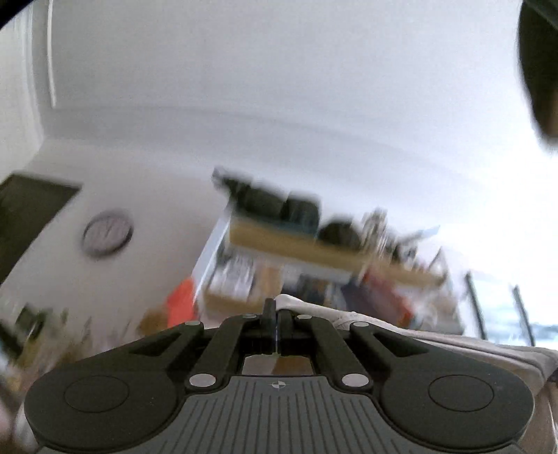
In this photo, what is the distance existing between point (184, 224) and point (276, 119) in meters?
0.685

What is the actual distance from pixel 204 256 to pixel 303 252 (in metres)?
0.351

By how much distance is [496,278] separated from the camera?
4.141ft

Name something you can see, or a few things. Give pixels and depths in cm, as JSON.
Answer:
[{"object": "wooden bookshelf", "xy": [314, 251], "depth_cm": 94.8}, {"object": "round wall clock", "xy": [106, 232], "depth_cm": 108.7}]

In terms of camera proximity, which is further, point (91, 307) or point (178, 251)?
point (178, 251)

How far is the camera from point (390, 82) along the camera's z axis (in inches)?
39.86

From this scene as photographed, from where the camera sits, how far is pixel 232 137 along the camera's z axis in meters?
1.316

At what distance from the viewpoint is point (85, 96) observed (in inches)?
47.65

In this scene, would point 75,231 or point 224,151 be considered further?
point 224,151

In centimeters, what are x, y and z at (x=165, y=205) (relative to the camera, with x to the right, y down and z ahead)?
(-58.9, -19.3, 126.0)

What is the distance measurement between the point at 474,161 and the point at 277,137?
1120 mm

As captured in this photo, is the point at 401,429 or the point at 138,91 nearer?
the point at 401,429

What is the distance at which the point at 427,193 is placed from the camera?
1.311 m

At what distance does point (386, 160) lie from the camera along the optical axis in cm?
125.7

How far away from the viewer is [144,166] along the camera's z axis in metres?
1.433

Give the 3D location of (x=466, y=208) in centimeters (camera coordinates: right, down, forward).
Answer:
(113.3, -20.7, 130.4)

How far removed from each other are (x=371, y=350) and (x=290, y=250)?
0.893 meters

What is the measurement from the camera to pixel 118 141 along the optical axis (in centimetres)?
139.9
